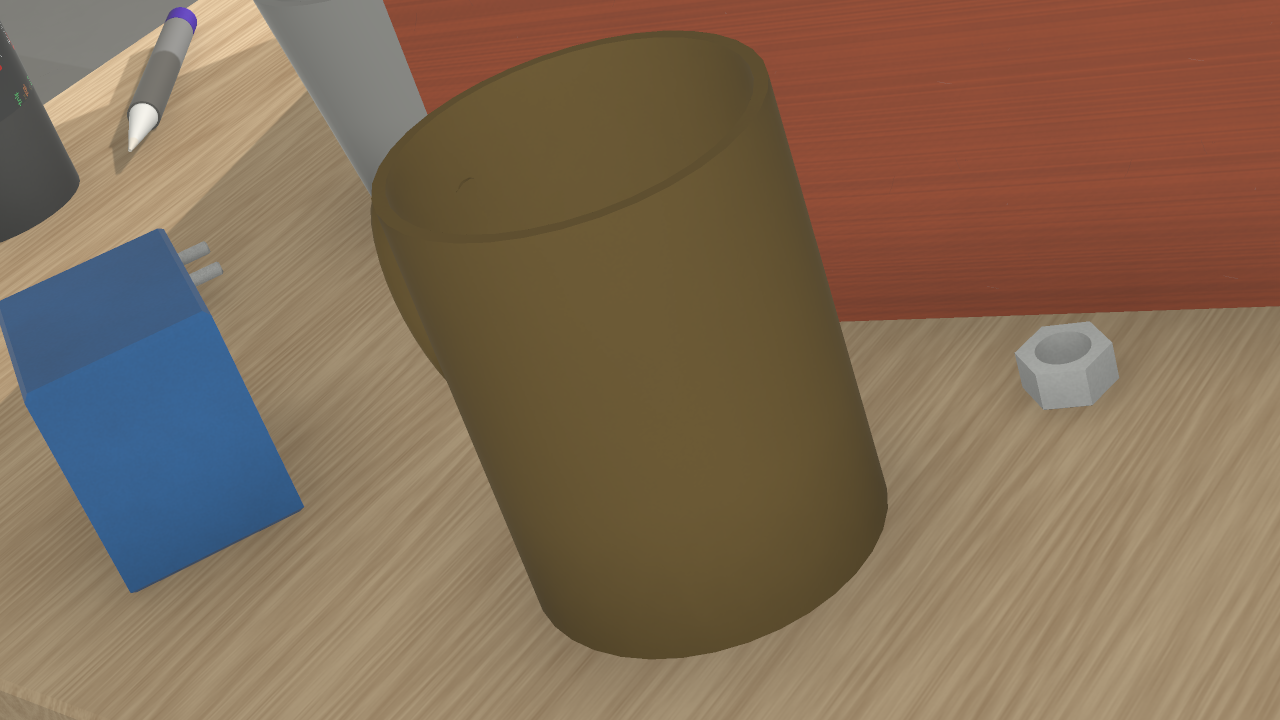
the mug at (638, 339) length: 5.3 inches
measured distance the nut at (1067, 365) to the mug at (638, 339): 4.7 inches
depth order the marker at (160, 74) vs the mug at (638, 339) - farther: The marker
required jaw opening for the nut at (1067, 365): 0.9 inches
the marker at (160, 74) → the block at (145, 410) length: 13.2 inches
